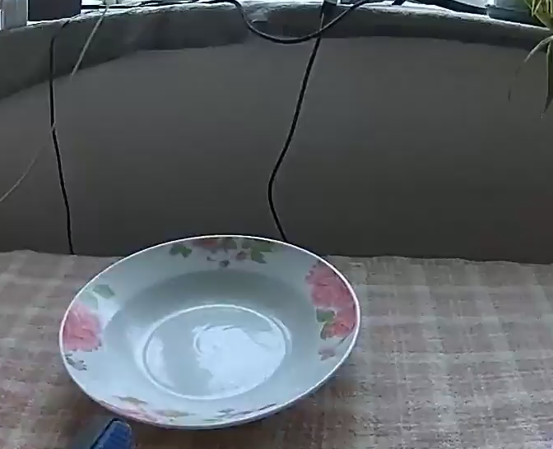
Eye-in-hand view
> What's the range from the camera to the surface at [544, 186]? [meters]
0.494 meters
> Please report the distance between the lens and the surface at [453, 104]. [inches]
18.5 inches
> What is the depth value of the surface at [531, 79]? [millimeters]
451 millimeters
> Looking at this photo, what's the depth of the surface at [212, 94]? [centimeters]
48.5 centimeters
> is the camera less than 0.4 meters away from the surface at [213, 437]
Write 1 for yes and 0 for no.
1
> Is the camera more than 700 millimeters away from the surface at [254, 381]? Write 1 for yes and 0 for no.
0
